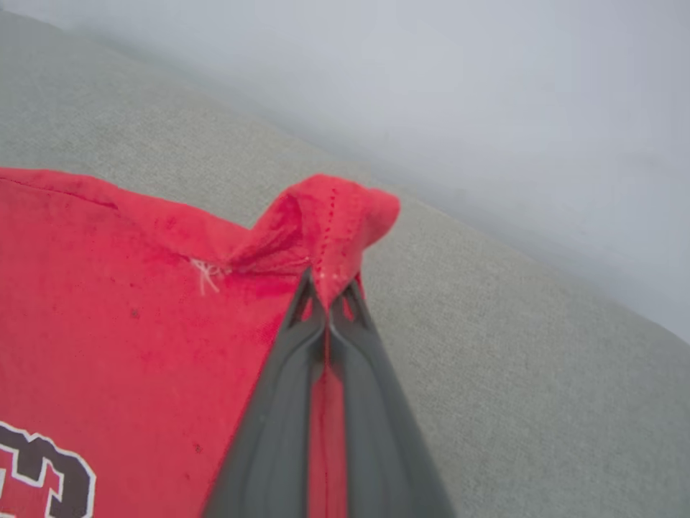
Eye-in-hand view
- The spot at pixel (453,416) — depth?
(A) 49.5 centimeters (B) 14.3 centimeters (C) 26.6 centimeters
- C
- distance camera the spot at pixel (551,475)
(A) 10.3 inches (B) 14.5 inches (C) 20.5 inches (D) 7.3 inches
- A
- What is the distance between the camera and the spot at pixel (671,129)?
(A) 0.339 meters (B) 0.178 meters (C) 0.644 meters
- A
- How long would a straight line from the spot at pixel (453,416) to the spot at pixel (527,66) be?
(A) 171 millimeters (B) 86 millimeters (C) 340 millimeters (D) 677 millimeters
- C
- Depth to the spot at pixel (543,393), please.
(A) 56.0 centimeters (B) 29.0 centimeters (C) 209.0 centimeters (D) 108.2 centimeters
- B
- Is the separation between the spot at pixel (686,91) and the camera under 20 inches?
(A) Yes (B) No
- A
